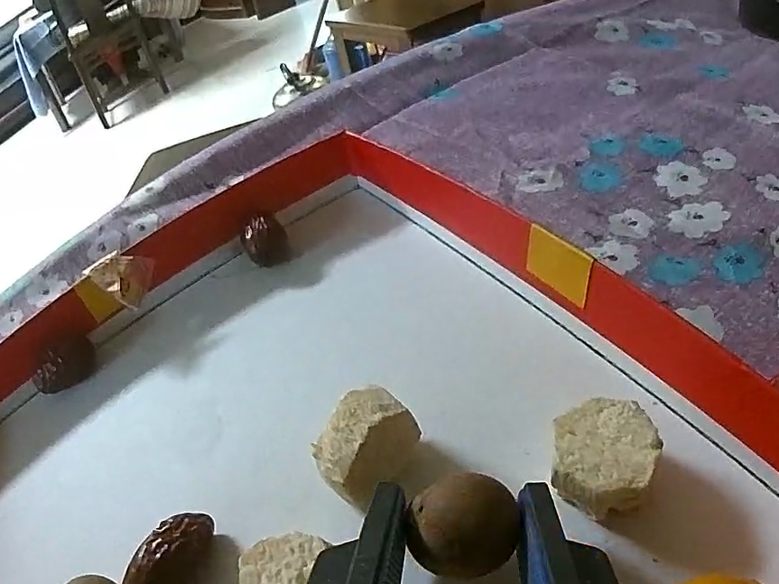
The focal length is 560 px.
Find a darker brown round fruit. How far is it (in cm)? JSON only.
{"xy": [463, 528], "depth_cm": 10.6}
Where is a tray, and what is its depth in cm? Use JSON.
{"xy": [418, 287], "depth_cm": 19.1}
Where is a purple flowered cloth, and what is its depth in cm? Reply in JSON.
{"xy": [764, 185], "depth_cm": 20.8}
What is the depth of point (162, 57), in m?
2.729
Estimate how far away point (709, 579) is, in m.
0.098
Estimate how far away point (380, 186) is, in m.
0.227
